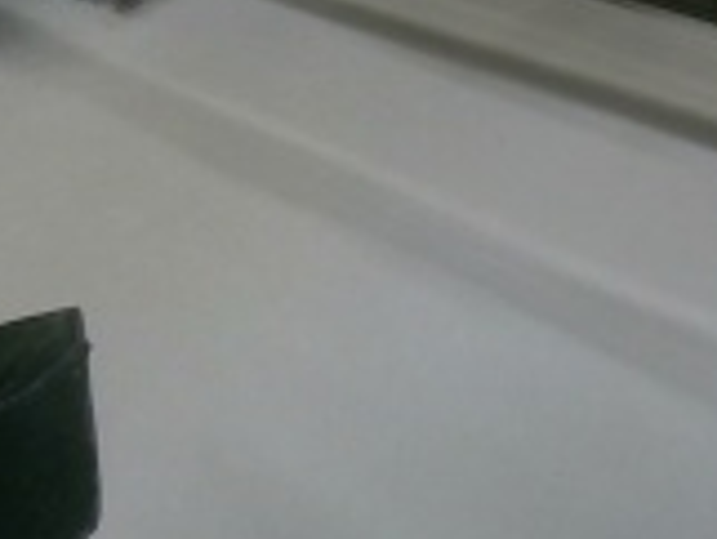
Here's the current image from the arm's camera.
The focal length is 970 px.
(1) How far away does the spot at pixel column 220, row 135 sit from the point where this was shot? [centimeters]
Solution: It's 26.3 centimeters away.
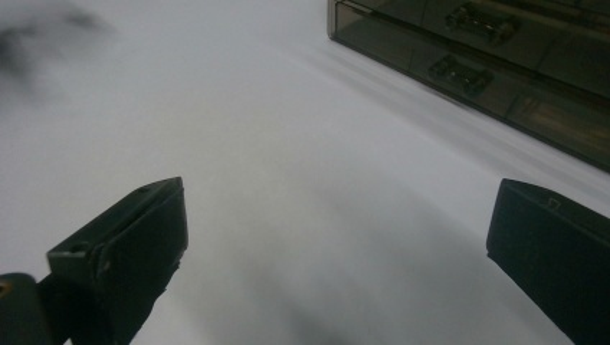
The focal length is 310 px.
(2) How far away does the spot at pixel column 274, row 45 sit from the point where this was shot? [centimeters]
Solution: It's 27.0 centimeters away.
